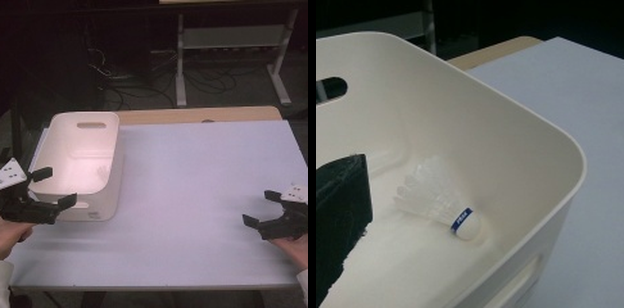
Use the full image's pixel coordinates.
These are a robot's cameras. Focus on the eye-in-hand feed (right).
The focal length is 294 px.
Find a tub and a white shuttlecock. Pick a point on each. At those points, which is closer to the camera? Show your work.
Tub: at (526, 126), depth ≈ 19.2 cm
White shuttlecock: at (438, 203), depth ≈ 28.1 cm
Comparison: 19.2 < 28.1
Closer: tub
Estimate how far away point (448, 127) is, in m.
0.27
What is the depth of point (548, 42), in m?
0.70
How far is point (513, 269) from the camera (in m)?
0.13
